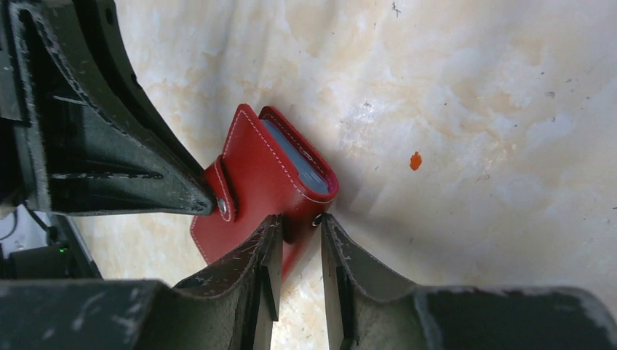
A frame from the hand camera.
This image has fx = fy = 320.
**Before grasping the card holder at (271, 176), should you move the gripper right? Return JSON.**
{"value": false}

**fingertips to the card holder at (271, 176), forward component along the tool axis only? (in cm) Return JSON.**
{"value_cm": 1.8}

